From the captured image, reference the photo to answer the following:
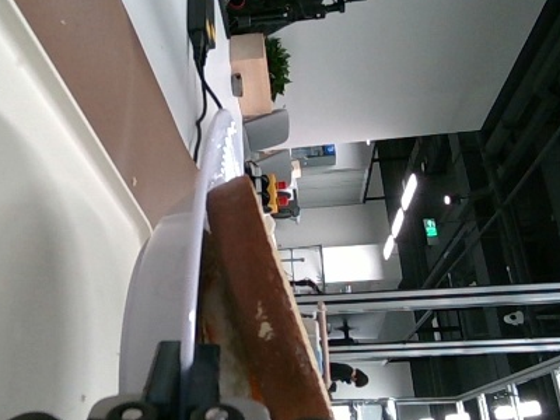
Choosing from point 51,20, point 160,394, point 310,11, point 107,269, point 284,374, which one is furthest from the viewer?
point 310,11

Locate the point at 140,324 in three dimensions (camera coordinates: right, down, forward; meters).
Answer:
(-0.044, 0.036, 0.170)

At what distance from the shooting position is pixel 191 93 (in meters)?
0.80

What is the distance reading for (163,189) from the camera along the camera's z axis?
563 millimetres

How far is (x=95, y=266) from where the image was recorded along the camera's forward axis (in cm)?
35.5

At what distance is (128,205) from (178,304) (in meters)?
0.28

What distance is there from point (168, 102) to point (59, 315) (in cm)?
39.6

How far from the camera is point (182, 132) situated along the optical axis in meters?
0.71

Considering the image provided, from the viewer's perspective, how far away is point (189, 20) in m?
0.83

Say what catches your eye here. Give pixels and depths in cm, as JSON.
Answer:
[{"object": "bread crust", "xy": [252, 310], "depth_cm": 16.6}]

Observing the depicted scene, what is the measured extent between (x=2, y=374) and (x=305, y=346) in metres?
0.15

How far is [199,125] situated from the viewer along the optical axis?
835 millimetres

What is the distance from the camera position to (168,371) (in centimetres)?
14.3

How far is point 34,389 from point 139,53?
33.4cm

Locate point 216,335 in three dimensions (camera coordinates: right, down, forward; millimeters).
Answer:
(-20, 39, 172)

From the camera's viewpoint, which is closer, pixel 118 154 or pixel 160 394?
pixel 160 394

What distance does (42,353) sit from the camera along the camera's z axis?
273mm

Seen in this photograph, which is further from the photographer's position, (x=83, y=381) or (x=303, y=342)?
(x=83, y=381)
